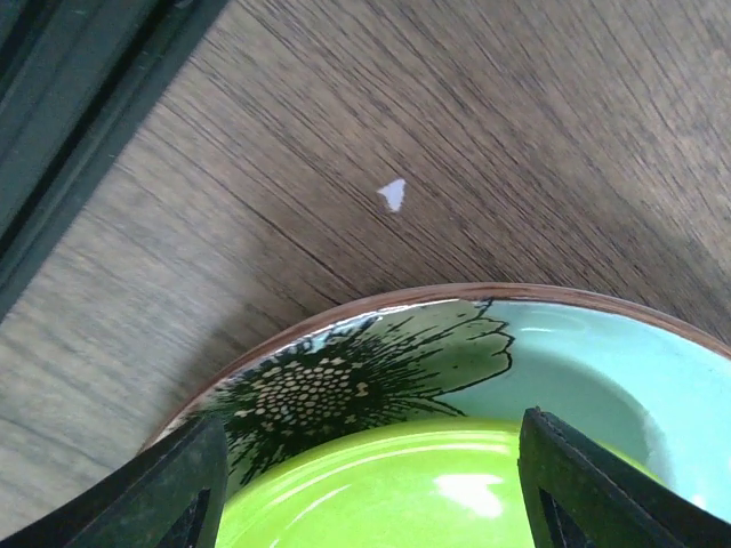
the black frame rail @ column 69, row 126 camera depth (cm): 10.4
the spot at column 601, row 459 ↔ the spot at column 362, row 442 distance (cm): 5.3
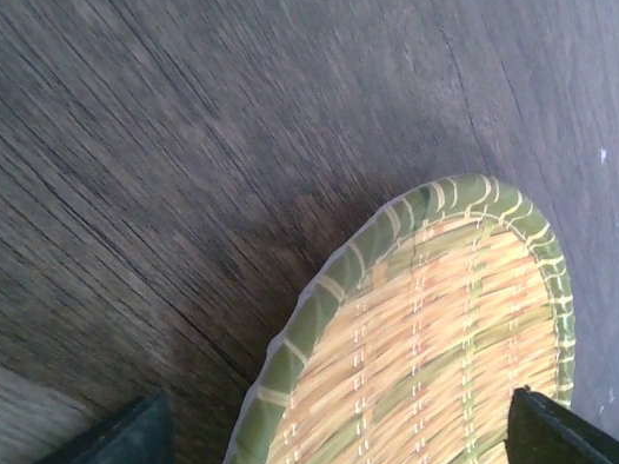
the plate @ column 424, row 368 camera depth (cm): 14.4
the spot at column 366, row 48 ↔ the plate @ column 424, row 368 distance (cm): 9.8
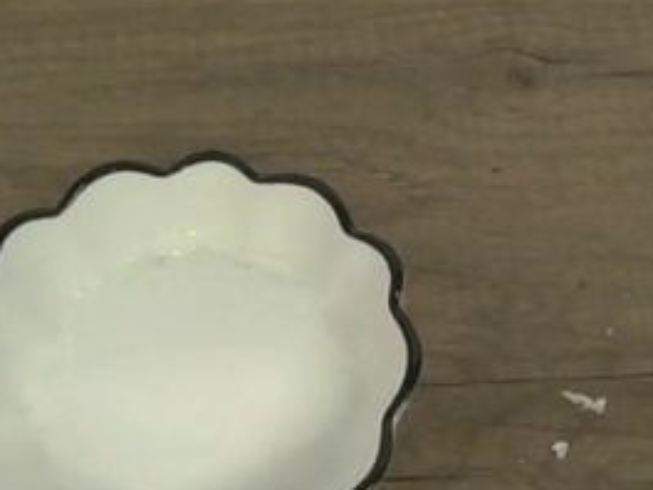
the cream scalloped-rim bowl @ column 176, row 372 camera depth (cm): 32.6
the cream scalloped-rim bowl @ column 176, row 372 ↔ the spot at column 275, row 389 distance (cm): 3.3
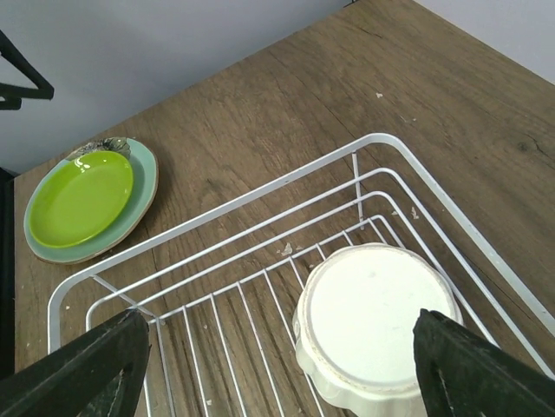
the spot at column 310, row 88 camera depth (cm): 48.9
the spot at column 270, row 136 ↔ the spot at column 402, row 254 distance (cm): 25.4
